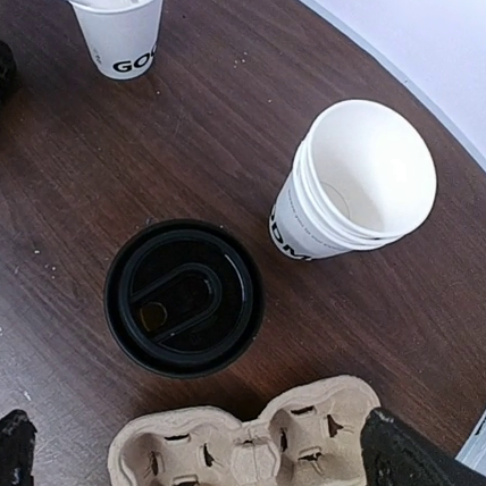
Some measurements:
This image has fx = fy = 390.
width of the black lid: 0.09 m
